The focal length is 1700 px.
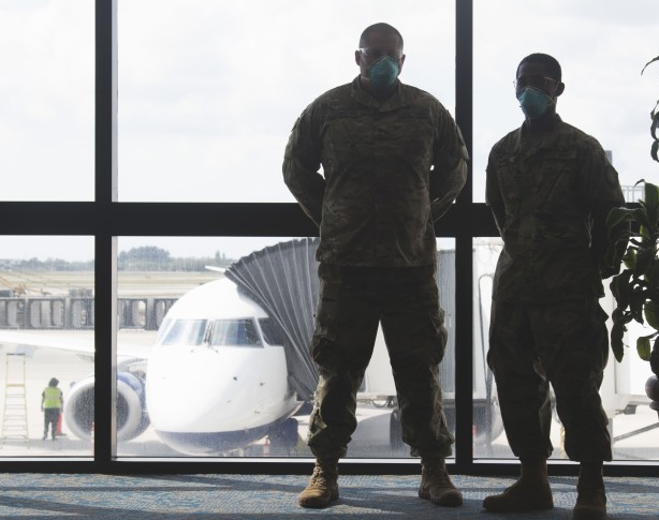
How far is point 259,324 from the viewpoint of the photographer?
6070 millimetres

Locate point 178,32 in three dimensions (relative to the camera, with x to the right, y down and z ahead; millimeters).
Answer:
(-536, -808, 6026)

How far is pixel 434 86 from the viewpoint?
589cm

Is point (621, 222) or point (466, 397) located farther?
point (466, 397)

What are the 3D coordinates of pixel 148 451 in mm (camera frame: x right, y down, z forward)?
(-632, 671, 5931)

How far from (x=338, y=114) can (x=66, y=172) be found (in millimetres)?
1353

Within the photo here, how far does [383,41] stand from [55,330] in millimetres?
1757

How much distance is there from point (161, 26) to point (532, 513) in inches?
92.8

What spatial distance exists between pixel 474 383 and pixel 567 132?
1.41 m

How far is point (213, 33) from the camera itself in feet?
19.7

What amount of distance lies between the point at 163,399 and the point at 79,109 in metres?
1.07

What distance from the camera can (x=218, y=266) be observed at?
5.94m

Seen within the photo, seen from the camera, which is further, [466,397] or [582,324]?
[466,397]

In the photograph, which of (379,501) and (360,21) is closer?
(379,501)

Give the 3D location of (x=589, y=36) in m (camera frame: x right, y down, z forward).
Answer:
(0.91, -0.78, 5.92)

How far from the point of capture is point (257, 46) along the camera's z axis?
6.04 m

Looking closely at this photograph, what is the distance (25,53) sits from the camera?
238 inches

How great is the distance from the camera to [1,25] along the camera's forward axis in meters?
6.02

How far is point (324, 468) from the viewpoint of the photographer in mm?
5016

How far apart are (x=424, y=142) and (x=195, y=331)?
1.29 metres

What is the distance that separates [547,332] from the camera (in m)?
4.59
